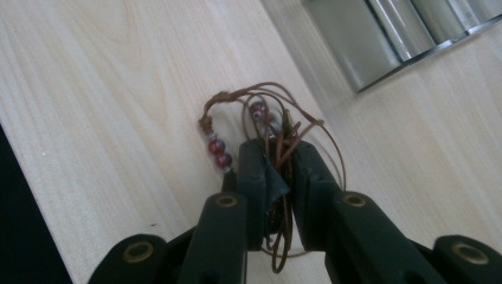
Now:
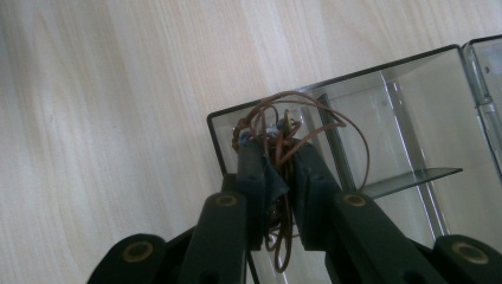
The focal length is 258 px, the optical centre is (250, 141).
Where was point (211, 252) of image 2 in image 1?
on the gripper
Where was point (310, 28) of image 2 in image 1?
out of view
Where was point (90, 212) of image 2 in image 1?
out of view
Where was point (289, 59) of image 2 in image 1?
out of view
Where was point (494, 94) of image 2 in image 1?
out of view
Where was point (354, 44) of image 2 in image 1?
out of view
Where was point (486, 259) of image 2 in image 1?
on the gripper
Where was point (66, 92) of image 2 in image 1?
out of view
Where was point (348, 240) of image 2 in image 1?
on the gripper
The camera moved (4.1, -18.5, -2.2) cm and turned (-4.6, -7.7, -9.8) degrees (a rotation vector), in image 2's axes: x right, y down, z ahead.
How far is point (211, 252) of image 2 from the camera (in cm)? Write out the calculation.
In image 1: it moves with the camera, so can't triangulate
Depth by eye ≈ 5.2 cm
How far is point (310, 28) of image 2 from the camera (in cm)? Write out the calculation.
In image 1: out of view, so can't triangulate
Depth by eye ≈ 16.4 cm
